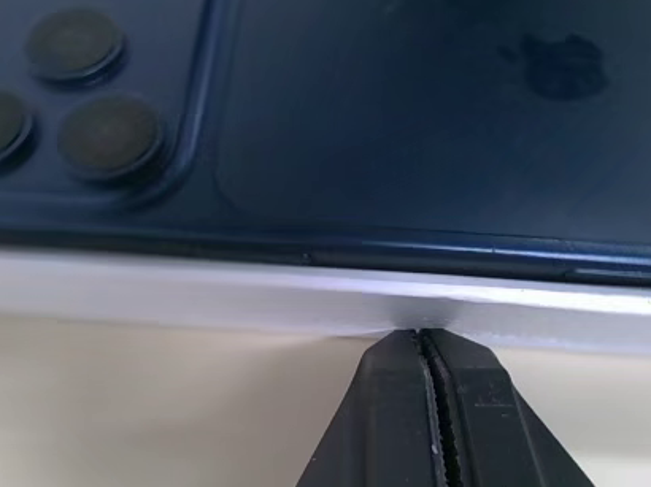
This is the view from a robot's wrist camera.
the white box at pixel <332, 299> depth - 9.1 centimetres
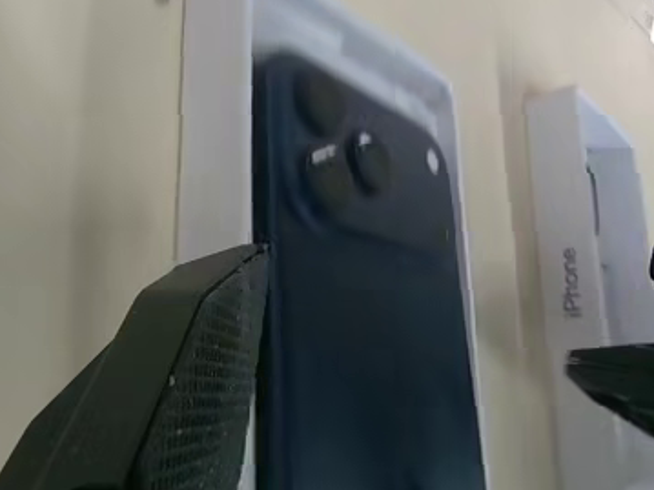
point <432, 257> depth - 19.0 centimetres
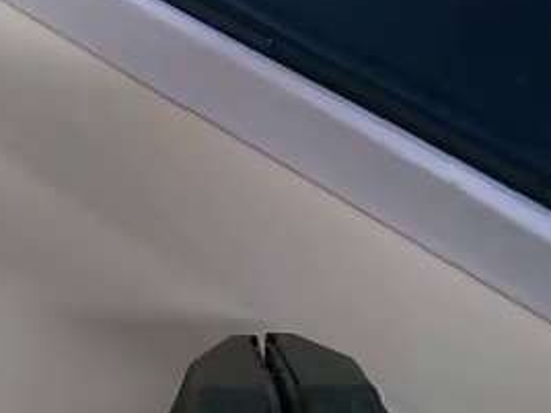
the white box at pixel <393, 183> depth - 10.5 centimetres
